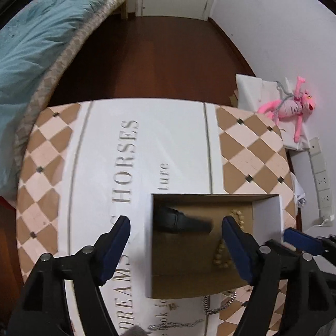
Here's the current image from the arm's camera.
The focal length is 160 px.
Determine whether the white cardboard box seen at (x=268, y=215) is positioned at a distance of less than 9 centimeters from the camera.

no

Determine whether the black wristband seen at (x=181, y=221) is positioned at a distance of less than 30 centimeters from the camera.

yes

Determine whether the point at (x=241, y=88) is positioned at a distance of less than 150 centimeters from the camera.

yes

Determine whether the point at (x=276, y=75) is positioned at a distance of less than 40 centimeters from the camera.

no

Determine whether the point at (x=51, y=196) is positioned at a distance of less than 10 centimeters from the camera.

no

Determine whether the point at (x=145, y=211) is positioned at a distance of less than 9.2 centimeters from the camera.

no

